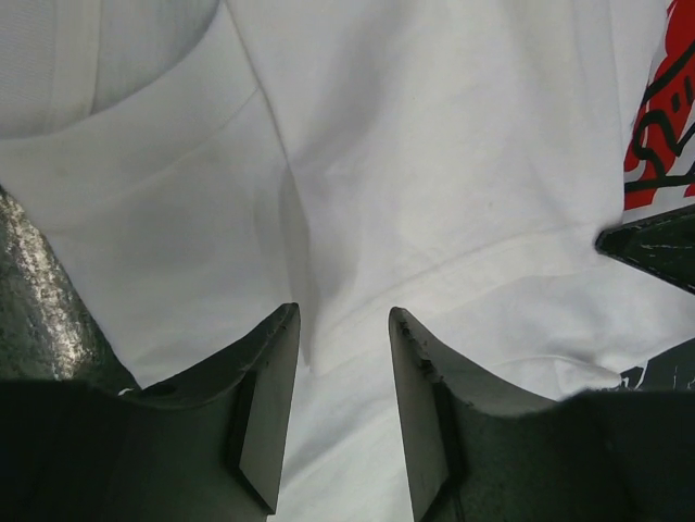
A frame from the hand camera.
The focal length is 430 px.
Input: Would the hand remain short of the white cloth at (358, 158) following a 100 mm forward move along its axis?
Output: no
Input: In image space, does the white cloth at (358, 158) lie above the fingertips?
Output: yes
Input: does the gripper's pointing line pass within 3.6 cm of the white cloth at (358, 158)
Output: yes
